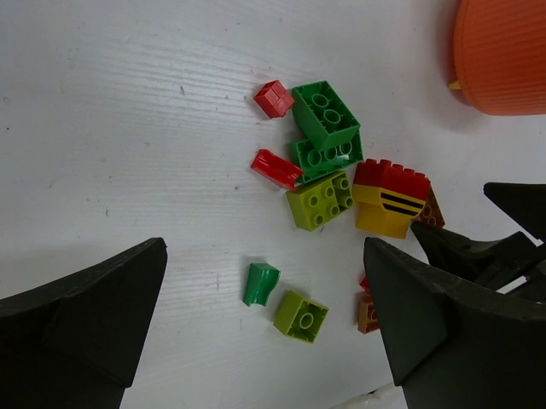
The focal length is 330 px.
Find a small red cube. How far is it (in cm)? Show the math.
Location: (274, 98)
Edges: (263, 86), (286, 112)
Apparent span = sqrt((286 - 263)^2 + (112 - 86)^2) = 35 px
True span ≈ 2.3 cm
Depth = focal length * true span / apparent span = 330 * 2.3 / 35 = 21.7 cm
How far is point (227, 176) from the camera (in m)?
0.234
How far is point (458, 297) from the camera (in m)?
0.080
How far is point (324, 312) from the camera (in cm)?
27.3
